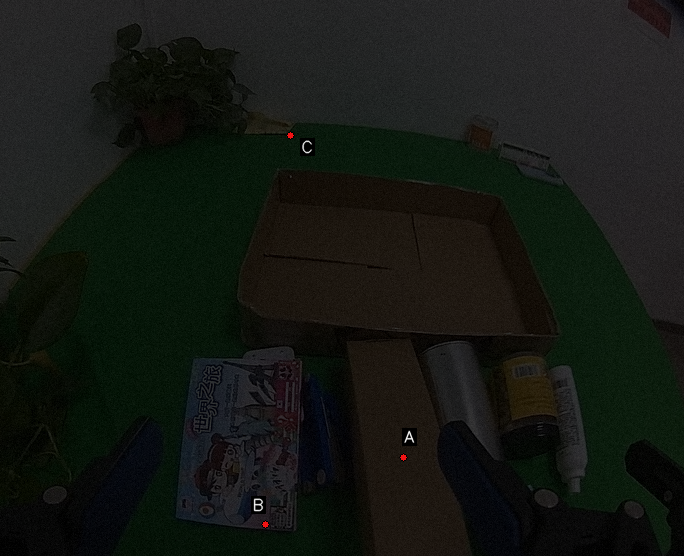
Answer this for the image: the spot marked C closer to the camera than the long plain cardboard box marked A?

no

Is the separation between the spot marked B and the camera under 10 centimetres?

no

